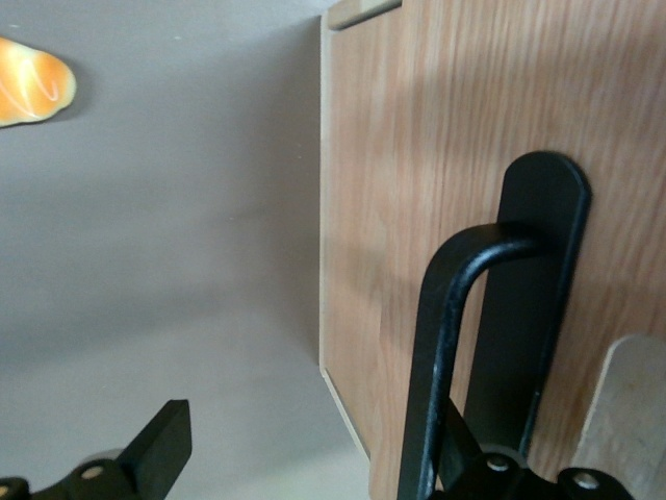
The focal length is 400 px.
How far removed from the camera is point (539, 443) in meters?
0.138

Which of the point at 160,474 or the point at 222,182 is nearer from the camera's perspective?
the point at 160,474

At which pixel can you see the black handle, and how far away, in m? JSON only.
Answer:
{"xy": [489, 344], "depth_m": 0.148}

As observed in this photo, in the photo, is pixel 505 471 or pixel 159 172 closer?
pixel 505 471

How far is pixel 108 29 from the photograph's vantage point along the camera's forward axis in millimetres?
273

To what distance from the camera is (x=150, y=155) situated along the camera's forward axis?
30.8 cm

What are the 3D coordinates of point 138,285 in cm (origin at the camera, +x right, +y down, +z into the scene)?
(-16.6, 2.5, 33.8)

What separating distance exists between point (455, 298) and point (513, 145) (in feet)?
0.204

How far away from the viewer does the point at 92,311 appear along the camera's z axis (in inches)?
13.10

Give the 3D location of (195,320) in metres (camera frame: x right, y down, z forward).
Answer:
(-0.128, 0.058, 0.366)

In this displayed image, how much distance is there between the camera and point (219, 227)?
1.130 feet

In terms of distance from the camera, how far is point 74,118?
11.15 inches

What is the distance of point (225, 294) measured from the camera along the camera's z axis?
36.7cm

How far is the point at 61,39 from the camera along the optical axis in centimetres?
26.6

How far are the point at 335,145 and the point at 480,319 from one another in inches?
8.26

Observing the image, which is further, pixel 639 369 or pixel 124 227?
pixel 124 227

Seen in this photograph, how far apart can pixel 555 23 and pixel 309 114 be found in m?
0.240

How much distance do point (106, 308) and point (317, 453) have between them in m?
0.291
